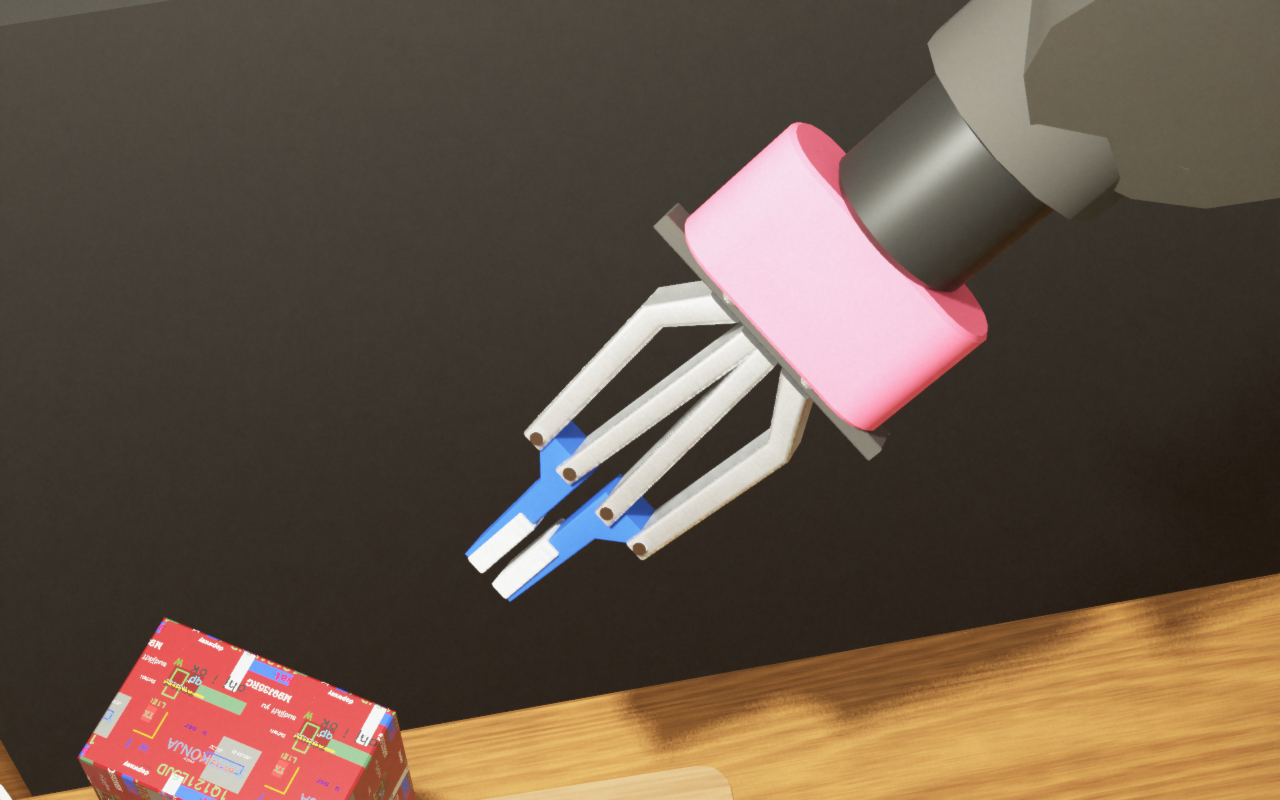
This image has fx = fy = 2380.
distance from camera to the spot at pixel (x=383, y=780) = 83.4cm
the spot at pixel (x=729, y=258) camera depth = 69.1cm
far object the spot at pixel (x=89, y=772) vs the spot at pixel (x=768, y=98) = The spot at pixel (x=768, y=98)
